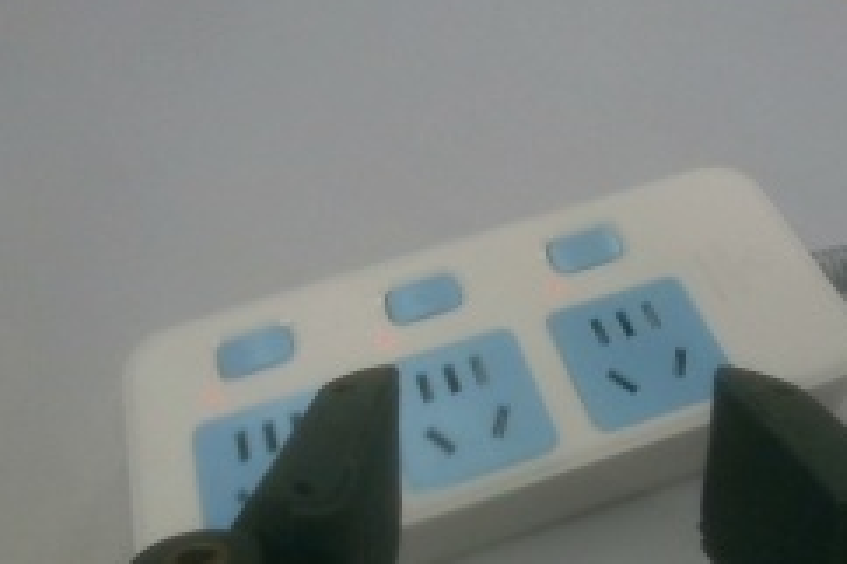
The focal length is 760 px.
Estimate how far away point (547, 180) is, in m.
0.25
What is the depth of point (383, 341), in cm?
18.1
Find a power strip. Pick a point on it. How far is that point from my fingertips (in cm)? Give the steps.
Where the fingertips would meet: pixel (549, 418), depth ~ 11.2 cm
Power strip: pixel (558, 327), depth ~ 17.9 cm
Ahead = object depth - fingertip depth = 17.9 - 11.2 = 6.7 cm
Right of the fingertips ~ 0.7 cm
Down from the fingertips ~ -1.7 cm
Distance = sqrt(ahead**2 + right**2 + down**2) = sqrt(6.7**2 + 0.7**2 + (-1.7)**2) = 6.9 cm
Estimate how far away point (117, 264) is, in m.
0.24
